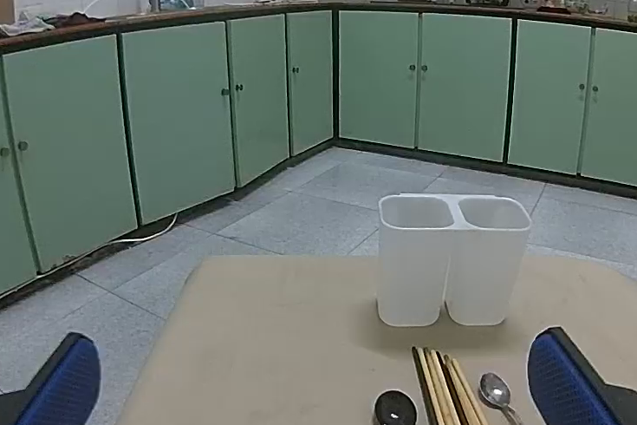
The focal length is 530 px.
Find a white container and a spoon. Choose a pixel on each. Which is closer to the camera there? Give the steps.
White container: at (412, 273), depth ≈ 50.9 cm
Spoon: at (393, 410), depth ≈ 41.2 cm
Compare the depths: 41.2 < 50.9
Closer: spoon
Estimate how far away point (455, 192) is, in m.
2.271
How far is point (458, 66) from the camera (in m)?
2.418
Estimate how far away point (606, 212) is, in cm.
200.4
